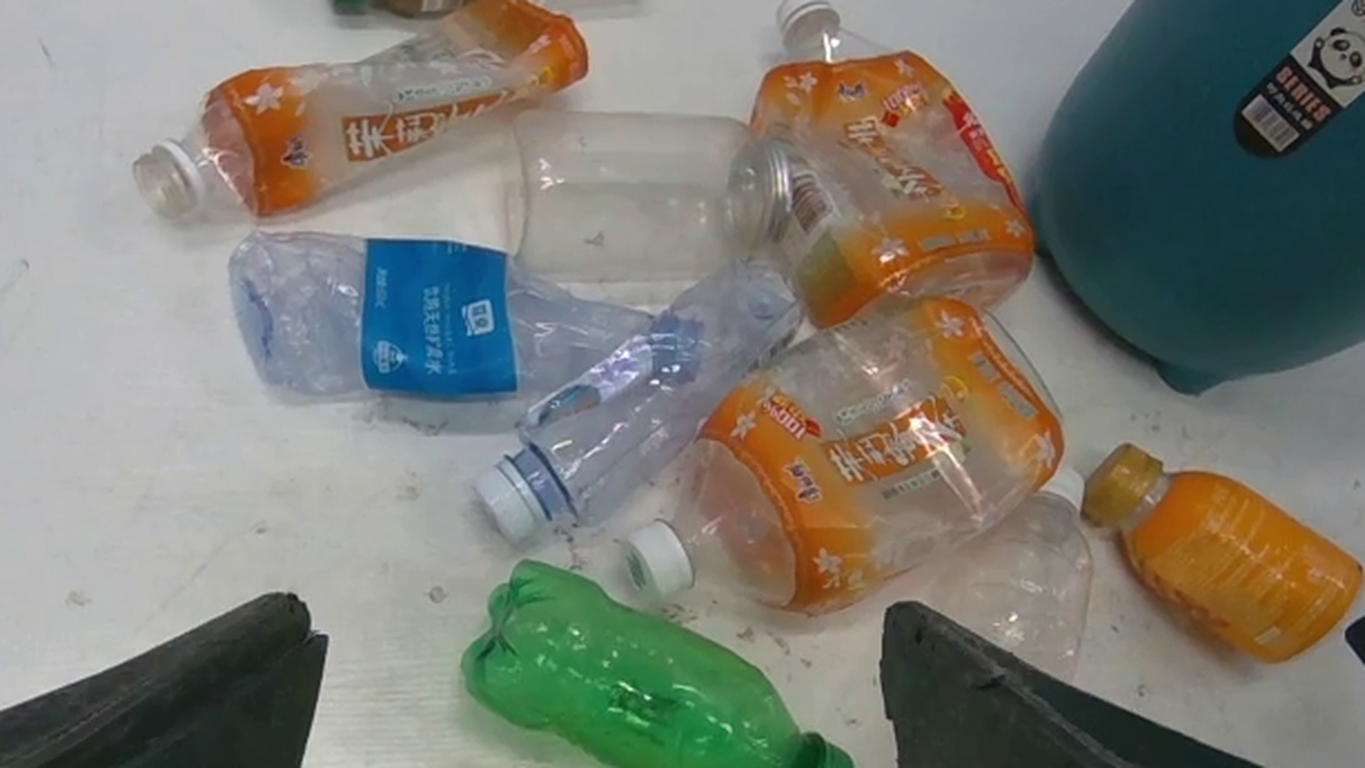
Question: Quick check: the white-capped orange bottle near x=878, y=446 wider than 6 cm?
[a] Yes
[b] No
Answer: [a]

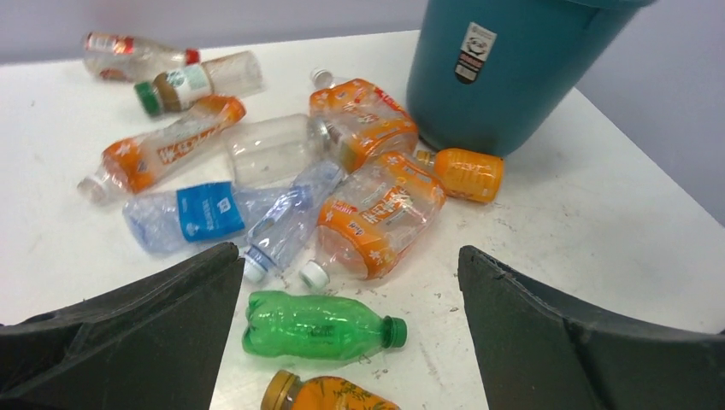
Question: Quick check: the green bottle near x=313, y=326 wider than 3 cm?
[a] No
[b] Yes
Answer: [b]

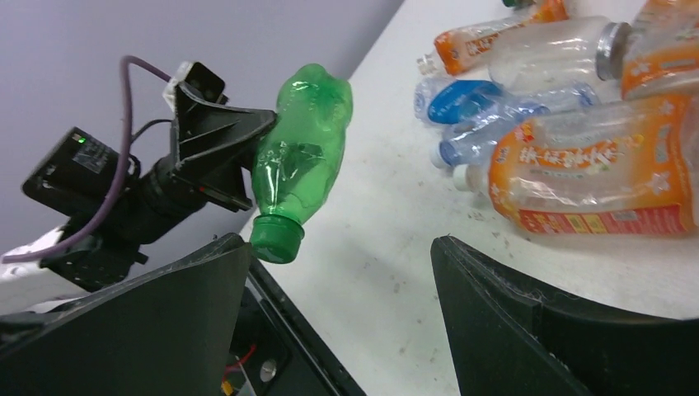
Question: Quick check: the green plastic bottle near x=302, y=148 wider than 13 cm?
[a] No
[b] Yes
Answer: [a]

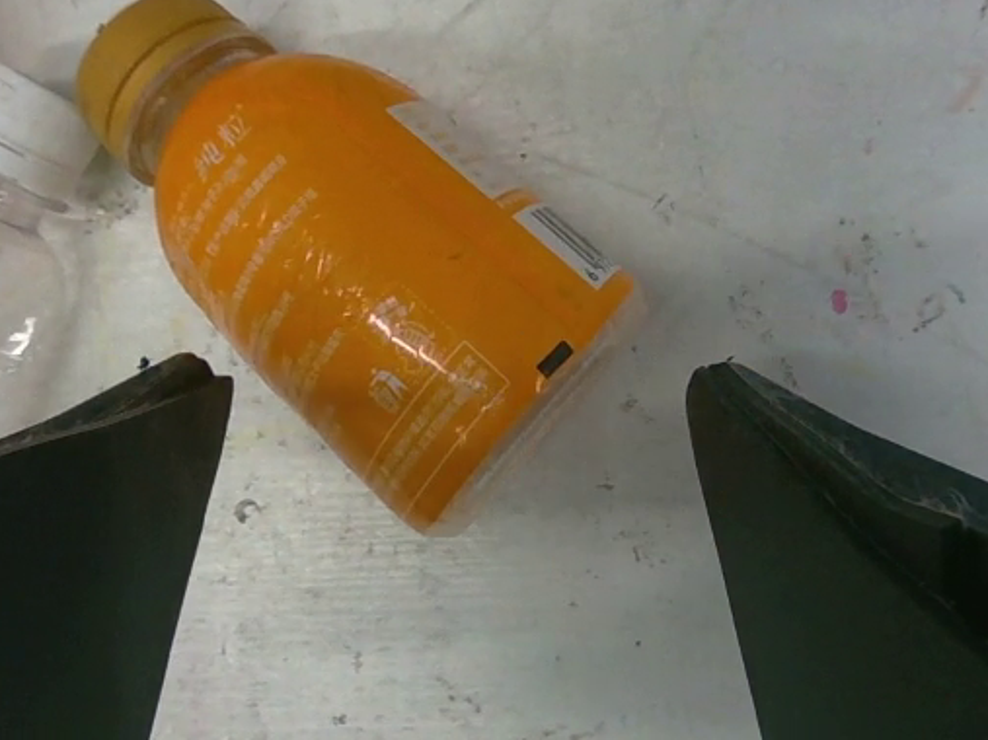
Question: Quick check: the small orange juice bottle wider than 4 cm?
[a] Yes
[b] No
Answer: [a]

